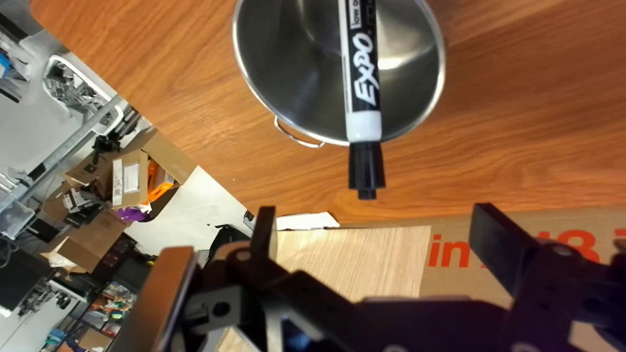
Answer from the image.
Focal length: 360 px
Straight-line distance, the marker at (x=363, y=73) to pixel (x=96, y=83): 59.4 inches.
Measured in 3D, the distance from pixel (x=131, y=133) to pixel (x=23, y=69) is 20.9 inches.
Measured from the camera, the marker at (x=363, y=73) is 6.2 inches away.
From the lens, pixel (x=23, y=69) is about 53.5 inches away.
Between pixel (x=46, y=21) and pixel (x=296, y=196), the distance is 11.4 inches.
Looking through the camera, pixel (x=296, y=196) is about 15.6 inches away.
